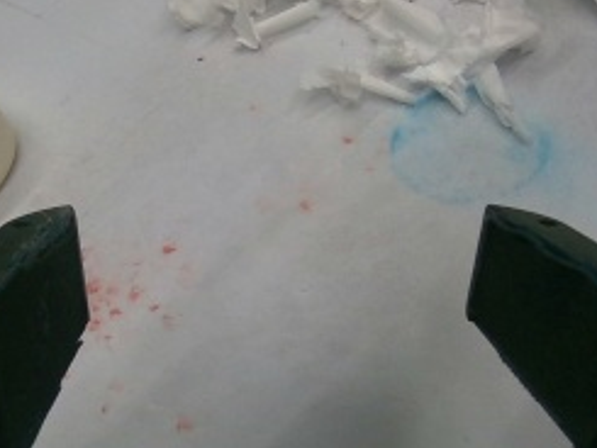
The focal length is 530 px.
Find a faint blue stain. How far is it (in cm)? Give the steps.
Position in the image: (461, 159)
Edges: (391, 149), (554, 149)
Span in the image = 554 - 391 = 163 px
Real span ≈ 4.7 cm
Distance = focal length * real span / span in the image = 530 * 4.7 / 163 = 15.3 cm
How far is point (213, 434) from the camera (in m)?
0.135
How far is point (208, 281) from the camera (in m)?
0.161
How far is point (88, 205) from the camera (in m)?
0.193
